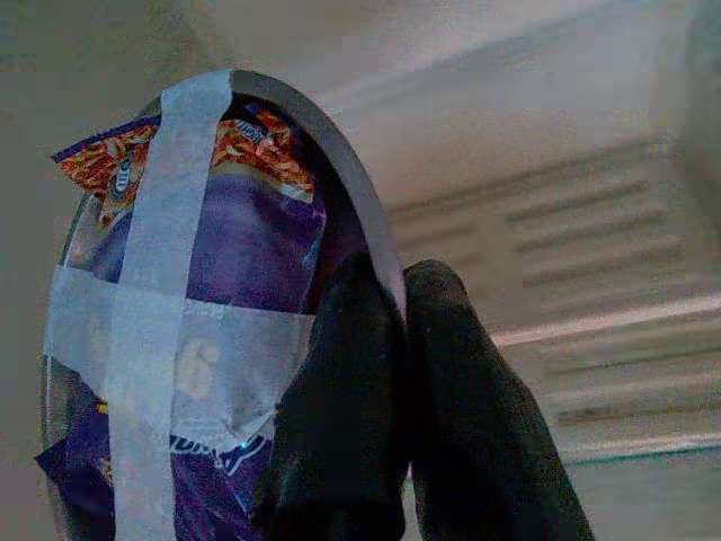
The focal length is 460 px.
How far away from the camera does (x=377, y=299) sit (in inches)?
3.06

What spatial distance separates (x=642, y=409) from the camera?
0.26m

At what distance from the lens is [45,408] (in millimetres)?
173

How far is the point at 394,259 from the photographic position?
0.08 metres

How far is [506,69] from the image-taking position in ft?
0.99

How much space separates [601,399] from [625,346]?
3.8 cm

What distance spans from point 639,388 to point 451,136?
213 mm

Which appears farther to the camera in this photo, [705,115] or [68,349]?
[705,115]

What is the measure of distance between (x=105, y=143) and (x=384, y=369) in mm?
117

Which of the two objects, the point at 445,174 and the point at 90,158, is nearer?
the point at 90,158

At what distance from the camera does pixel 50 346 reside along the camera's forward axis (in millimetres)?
159

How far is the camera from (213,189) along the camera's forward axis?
0.11 meters

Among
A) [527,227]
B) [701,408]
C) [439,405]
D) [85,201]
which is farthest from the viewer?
[527,227]

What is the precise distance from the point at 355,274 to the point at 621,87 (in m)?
0.31

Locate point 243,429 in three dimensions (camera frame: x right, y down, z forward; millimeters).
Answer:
(-26, 36, 99)

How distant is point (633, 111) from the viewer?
1.039ft

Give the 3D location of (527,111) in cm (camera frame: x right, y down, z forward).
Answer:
(12.0, -11.0, 32.4)

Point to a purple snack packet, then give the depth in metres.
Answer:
(243,271), 0.105 metres
